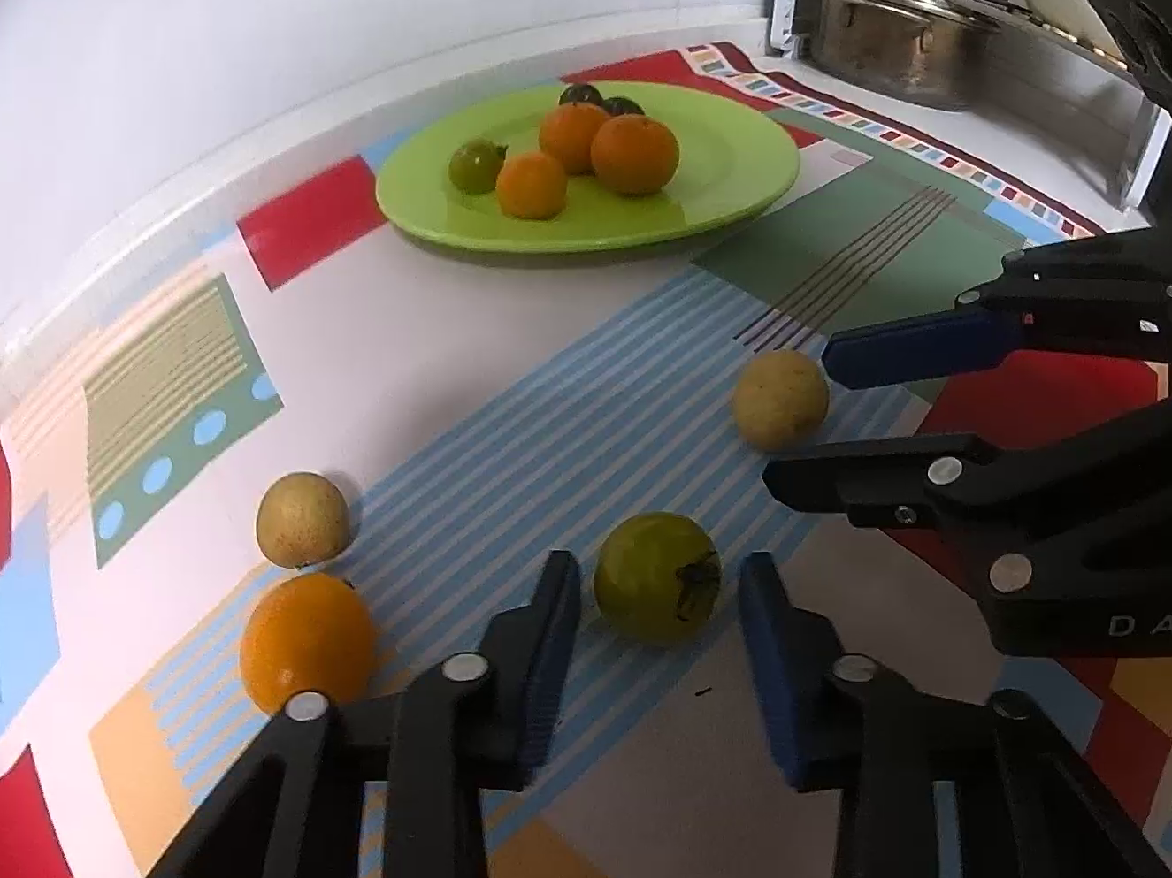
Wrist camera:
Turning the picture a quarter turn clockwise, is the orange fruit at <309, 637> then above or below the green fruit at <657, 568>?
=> above
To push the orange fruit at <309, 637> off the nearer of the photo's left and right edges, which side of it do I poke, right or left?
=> right
